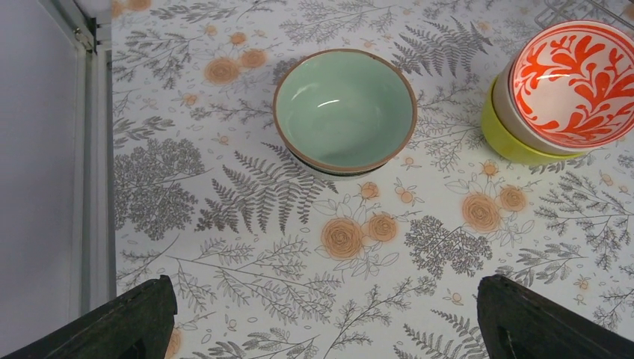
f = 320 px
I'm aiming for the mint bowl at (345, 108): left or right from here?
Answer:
right
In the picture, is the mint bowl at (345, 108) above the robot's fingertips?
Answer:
yes
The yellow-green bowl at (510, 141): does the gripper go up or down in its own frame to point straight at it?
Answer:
down
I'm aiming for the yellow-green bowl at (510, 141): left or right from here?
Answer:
right
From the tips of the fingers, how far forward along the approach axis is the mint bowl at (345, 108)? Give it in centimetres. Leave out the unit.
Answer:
24.2
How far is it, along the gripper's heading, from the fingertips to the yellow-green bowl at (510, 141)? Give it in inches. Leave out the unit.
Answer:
9.0
